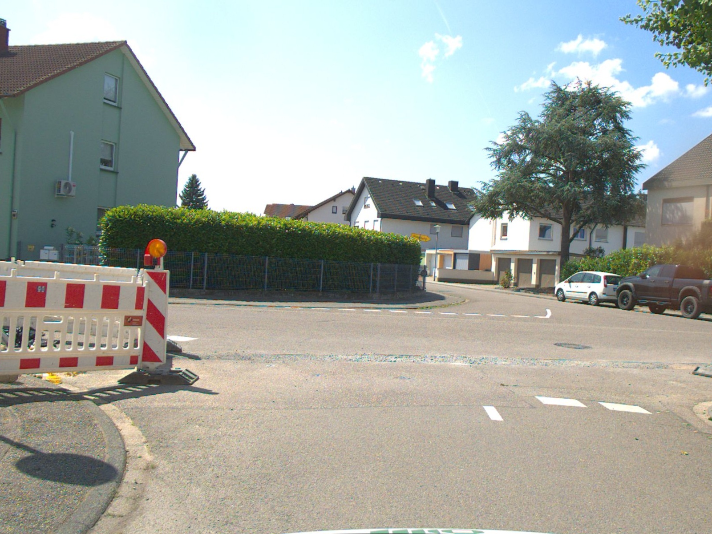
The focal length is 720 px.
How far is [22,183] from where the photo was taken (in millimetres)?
27270

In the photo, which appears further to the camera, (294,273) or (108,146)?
(108,146)

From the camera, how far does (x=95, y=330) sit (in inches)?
423

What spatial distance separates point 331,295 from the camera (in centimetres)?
2477

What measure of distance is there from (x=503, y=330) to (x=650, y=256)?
23.0 metres

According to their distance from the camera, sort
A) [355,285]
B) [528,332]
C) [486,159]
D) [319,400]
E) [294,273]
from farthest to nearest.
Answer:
1. [486,159]
2. [355,285]
3. [294,273]
4. [528,332]
5. [319,400]

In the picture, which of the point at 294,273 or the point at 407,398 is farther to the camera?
the point at 294,273

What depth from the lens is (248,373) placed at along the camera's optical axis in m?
9.01

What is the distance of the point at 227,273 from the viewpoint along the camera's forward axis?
22.7 meters

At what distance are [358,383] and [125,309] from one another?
279 cm

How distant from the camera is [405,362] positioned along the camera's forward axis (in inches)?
409

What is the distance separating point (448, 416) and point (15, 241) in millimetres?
24503

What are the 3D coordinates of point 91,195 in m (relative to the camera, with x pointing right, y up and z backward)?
(-11.11, 2.85, -30.72)

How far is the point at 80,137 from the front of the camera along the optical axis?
2998 centimetres

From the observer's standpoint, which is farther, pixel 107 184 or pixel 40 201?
pixel 107 184

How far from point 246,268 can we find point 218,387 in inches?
600

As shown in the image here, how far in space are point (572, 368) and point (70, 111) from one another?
2472cm

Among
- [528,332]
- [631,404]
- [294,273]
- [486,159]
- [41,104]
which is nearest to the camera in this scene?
[631,404]

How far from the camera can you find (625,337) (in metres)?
15.6

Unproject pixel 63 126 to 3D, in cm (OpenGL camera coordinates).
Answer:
(-1158, 533, -2905)

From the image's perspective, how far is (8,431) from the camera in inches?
224

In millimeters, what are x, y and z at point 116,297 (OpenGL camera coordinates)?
(-2636, -325, -8062)

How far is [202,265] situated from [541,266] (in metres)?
35.8
